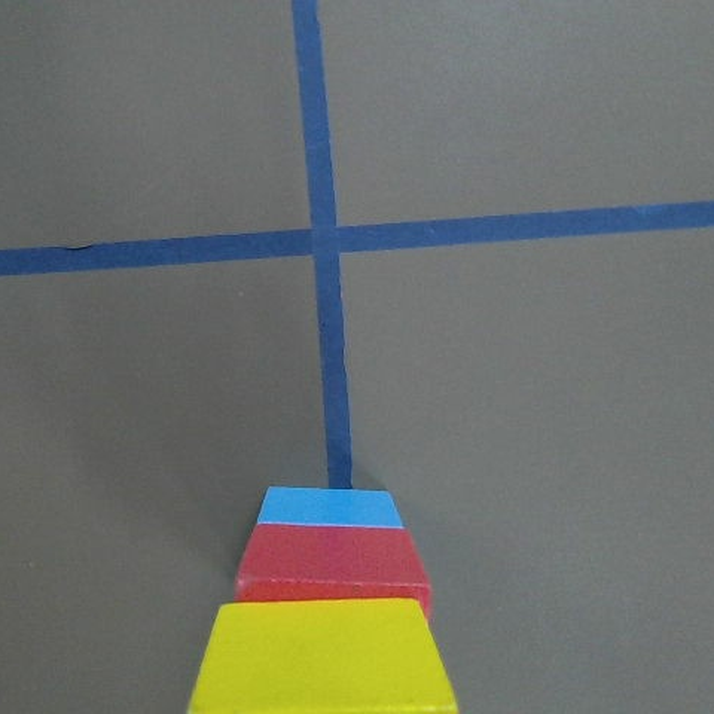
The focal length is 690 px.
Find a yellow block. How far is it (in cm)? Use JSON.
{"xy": [317, 655], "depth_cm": 15.6}
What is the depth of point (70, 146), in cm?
26.6
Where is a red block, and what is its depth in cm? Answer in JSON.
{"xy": [290, 561], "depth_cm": 19.6}
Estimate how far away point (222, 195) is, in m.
0.27
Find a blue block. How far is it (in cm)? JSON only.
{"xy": [366, 502], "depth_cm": 25.3}
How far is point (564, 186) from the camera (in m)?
0.27
